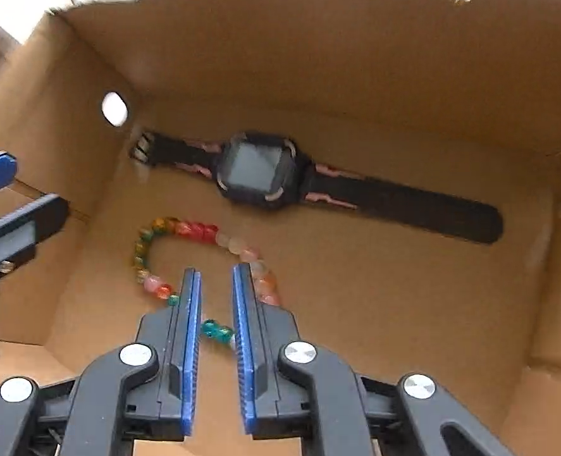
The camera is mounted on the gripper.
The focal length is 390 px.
Distance of pixel (181, 338) from the lens in centimetres? Digits only. 9.1
What is the depth value of pixel (40, 143) in centimetres? Digits only. 21.2
From the viewpoint of this shot, is pixel (6, 242) under 20 cm away? Reply YES or NO. YES.
Tell me how far into the scene pixel (263, 162) sits, measured from the camera. I need it in centimetres. Digits only. 22.2
